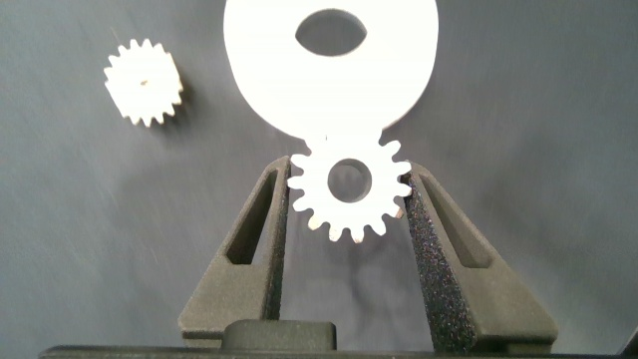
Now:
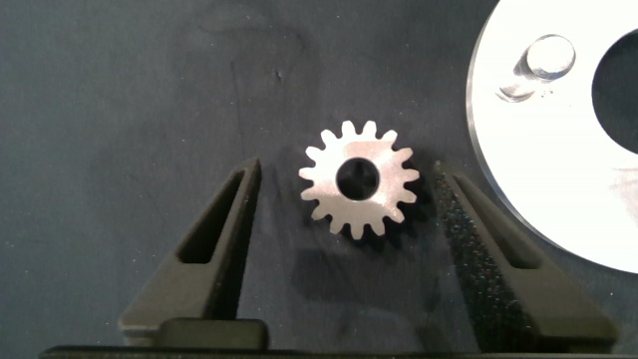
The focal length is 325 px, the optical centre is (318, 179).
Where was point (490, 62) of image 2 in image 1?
[238, 31]
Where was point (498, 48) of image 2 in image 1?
[242, 23]
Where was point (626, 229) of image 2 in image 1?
[319, 120]
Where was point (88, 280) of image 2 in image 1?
out of view
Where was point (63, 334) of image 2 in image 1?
out of view
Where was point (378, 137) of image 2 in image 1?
[179, 80]
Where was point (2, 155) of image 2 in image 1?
out of view
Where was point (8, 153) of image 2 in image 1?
out of view
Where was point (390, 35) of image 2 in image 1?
[187, 22]
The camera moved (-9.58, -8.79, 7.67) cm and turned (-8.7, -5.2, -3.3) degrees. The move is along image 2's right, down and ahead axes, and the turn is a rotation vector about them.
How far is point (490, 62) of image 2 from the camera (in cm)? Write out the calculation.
Same point in image 1: (238, 31)
Lens distortion: small
Without the rotation = (238, 31) rotated by (8.7, 5.2, 3.3) degrees = (274, -34)
Shift in x = 274 - 490 = -216 px
Pixels from centre = 274 - 318 = -44 px
Depth = (focal length * move right - pixels from centre * move ahead) / shift = (325 * (-9.58) - (-44) * 7.67) / (-216) = (-3113.5 - (-337.48)) / (-216) = -2776.02 / (-216) = 12.9 cm
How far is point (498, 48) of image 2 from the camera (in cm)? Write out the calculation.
Same point in image 1: (242, 23)
Lens distortion: small
Without the rotation = (242, 23) rotated by (8.7, 5.2, 3.3) degrees = (278, -43)
Shift in x = 278 - 498 = -220 px
Pixels from centre = 278 - 318 = -40 px
Depth = (focal length * move right - pixels from centre * move ahead) / shift = (325 * (-9.58) - (-40) * 7.67) / (-220) = (-3113.5 - (-306.8)) / (-220) = -2806.7 / (-220) = 12.8 cm
